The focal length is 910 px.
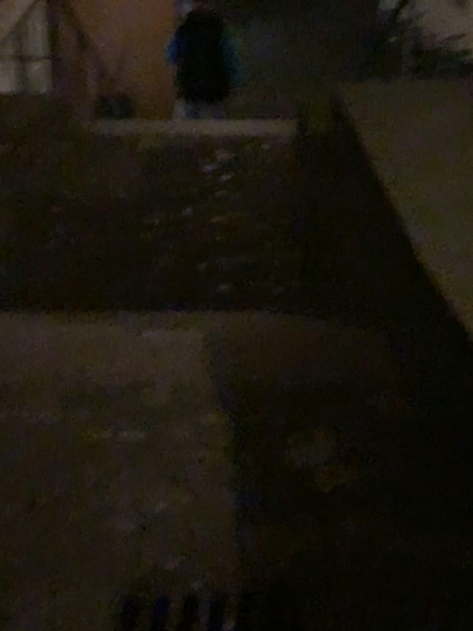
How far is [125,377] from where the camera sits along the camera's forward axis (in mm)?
2406

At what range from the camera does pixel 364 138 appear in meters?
2.92

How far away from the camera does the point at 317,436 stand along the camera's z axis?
220 cm

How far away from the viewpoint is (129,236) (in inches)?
180

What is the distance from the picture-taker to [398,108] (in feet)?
10.4

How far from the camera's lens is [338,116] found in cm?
314

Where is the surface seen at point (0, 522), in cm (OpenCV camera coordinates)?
(-50, 44, 193)

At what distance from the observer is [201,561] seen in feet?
6.18

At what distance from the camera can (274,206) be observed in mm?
4901

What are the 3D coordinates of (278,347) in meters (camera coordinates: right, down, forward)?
(0.12, 0.09, 2.55)

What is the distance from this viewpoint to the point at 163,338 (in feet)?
8.43

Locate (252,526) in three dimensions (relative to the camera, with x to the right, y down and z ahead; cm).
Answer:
(3, 45, 195)
